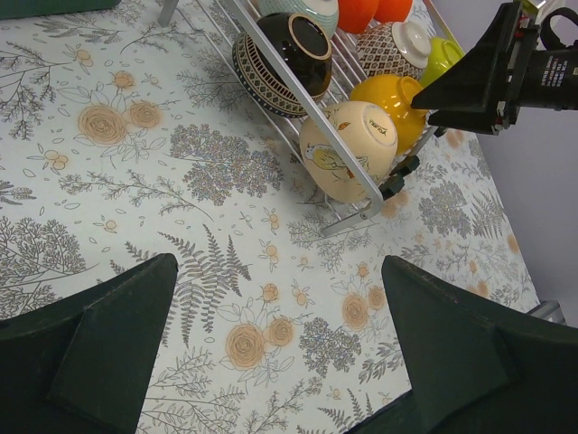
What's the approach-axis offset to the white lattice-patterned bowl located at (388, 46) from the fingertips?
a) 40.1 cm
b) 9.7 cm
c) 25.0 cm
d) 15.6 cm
a
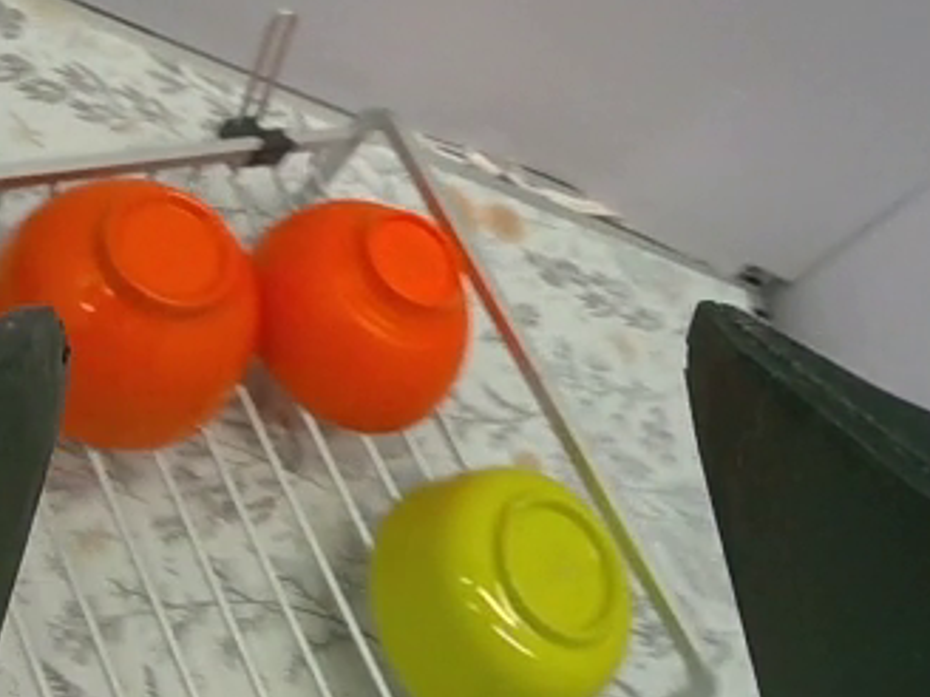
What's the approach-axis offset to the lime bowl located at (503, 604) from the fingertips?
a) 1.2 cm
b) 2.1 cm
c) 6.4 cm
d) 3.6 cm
c
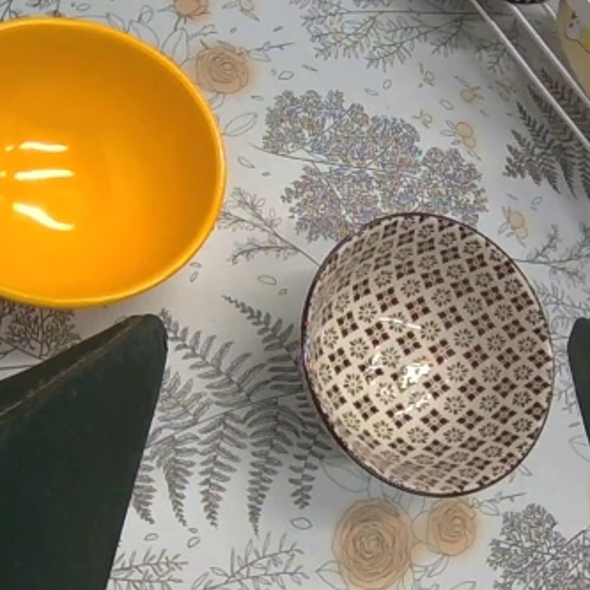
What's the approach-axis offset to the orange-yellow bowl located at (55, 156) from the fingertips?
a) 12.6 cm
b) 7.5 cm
a
